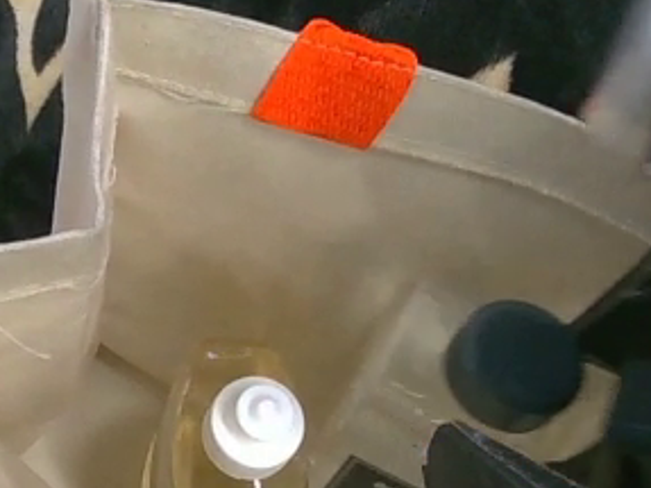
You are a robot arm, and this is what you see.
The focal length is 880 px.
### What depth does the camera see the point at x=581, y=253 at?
It's roughly 29.4 centimetres from the lens.

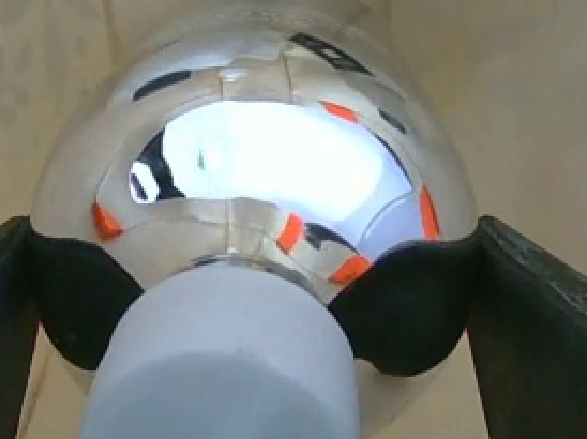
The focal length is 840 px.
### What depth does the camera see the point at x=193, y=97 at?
It's roughly 12.4 centimetres from the lens.

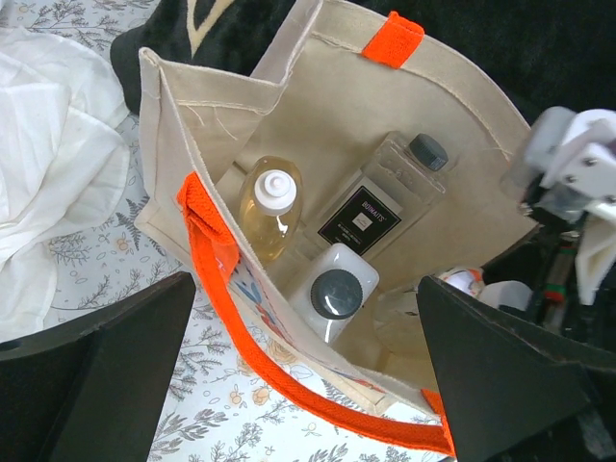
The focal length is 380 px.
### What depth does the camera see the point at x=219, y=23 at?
It's roughly 32.7 centimetres from the lens.

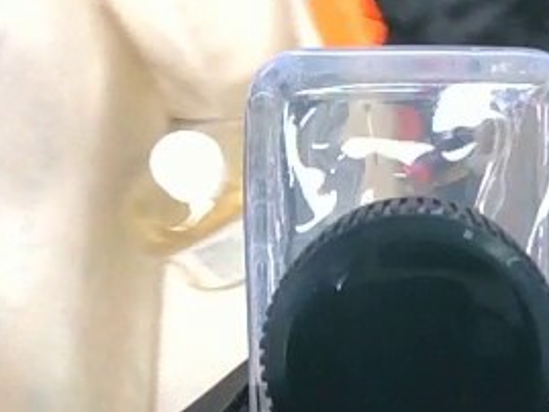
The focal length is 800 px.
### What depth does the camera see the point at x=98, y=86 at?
It's roughly 44.1 centimetres from the lens.

